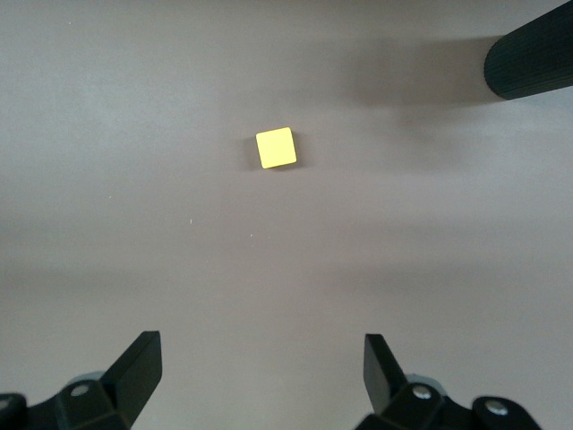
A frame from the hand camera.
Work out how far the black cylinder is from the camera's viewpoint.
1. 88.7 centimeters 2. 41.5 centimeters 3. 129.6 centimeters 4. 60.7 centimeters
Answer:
2
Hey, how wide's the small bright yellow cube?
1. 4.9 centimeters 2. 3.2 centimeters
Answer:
1
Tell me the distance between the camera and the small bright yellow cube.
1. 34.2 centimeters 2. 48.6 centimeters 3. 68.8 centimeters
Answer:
2
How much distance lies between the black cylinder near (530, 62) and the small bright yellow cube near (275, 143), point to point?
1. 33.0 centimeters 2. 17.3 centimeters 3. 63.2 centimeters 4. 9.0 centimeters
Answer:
1
